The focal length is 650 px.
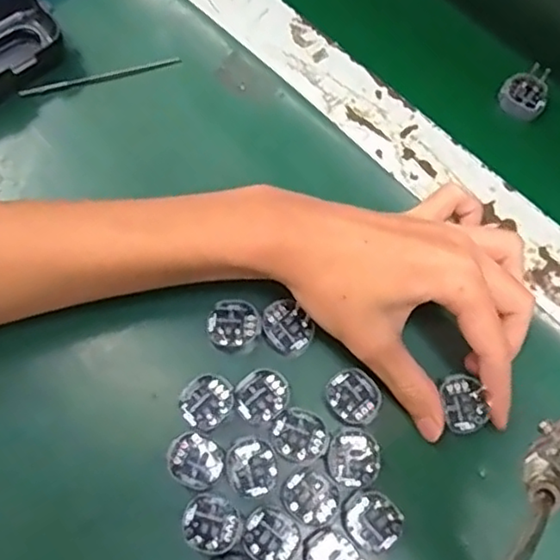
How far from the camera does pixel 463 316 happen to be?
1.012 feet

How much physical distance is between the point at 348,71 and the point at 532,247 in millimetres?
157

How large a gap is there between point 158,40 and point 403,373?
253mm

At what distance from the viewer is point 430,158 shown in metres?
0.390

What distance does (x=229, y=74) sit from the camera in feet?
1.304

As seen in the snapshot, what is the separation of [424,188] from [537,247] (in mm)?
73

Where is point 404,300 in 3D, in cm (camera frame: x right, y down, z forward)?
(5.8, 0.9, 30.6)

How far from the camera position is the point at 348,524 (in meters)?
0.317

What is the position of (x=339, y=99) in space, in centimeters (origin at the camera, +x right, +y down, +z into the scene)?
(3.7, -11.3, 40.2)

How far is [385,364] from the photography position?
318 millimetres

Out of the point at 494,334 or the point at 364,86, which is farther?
the point at 364,86

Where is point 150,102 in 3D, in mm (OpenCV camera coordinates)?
(-82, -113, 410)

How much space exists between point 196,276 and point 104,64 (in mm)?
178

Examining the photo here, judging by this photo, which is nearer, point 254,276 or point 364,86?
point 254,276

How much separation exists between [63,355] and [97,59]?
0.637 feet

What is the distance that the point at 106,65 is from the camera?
1.352ft

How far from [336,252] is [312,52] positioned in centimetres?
17.3

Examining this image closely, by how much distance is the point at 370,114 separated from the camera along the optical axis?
0.399m

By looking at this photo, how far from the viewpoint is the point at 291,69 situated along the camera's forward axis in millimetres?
405

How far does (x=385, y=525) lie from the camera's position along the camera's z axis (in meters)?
0.318

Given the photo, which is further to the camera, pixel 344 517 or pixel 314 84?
pixel 314 84
